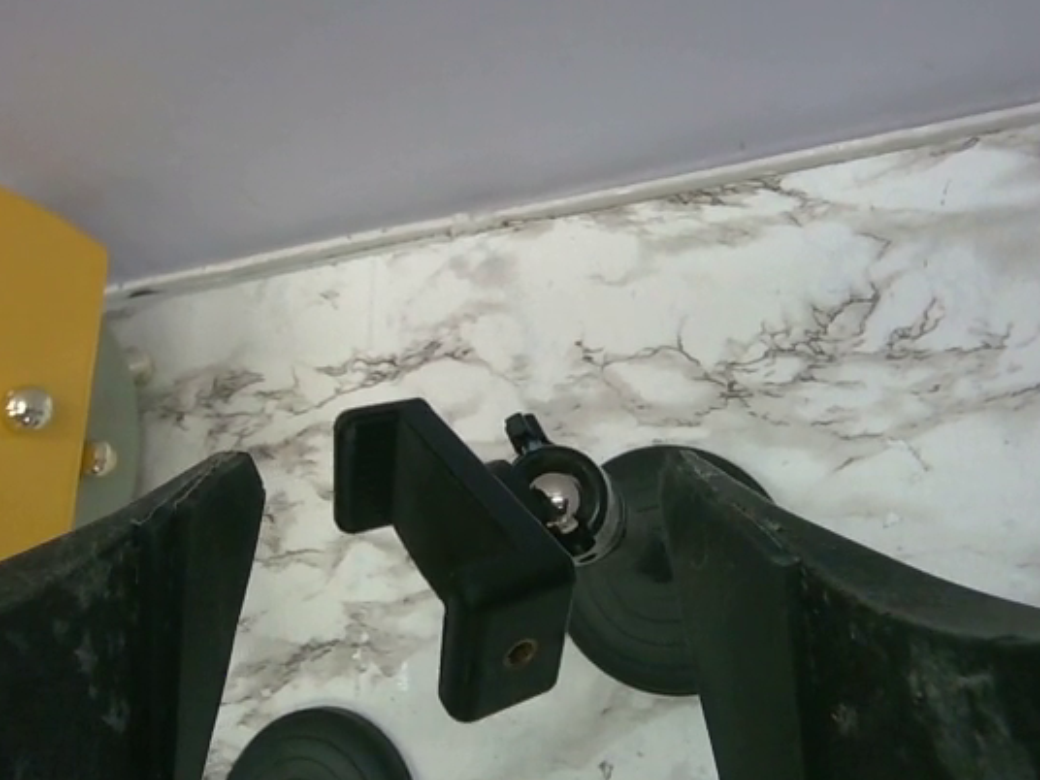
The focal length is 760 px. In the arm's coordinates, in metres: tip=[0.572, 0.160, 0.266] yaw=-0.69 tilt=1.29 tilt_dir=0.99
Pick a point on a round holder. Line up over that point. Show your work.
Round holder: at (317, 773)
Where the gripper would land: (481, 488)
Gap right in the image ≈ -0.174 m
Gap up in the image ≈ -0.075 m
Image right, in the arm's axes = (cos(yaw), sin(yaw)) = (cos(-0.69), sin(-0.69)) = (0.771, -0.637)
Image up, in the arm's axes = (-sin(yaw), cos(yaw)) = (0.637, 0.771)
Move = gap right × image right + gap up × image up = -0.174 × (0.771, -0.637) + (-0.075) × (0.637, 0.771) = (-0.182, 0.053) m
New position = tip + move = (0.572, 0.160) + (-0.182, 0.053) = (0.390, 0.213) m
Distance to move = √((-0.182)² + 0.053²) = 0.190 m
Lined up already (within 0.02 m)? 0.190 ≥ 0.02, so no
